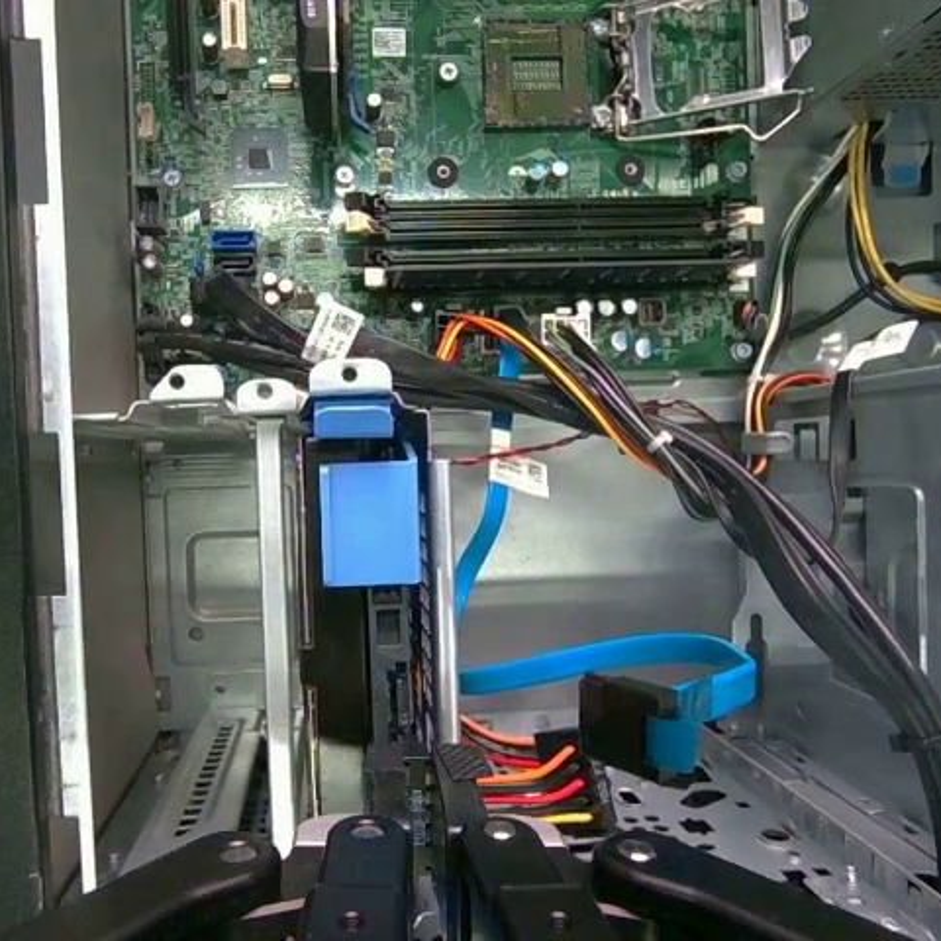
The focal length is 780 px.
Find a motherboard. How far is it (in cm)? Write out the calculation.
Position in the image: (416, 161)
Opposite edges: (134, 186), (751, 186)
Apparent size = 751 - 134 = 617 px
Actual size ~ 24.5 cm
Depth = focal length * actual size / apparent size = 780 * 24.5 / 617 = 31.0 cm
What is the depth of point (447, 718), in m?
0.178
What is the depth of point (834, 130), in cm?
30.7
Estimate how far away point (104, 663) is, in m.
0.240
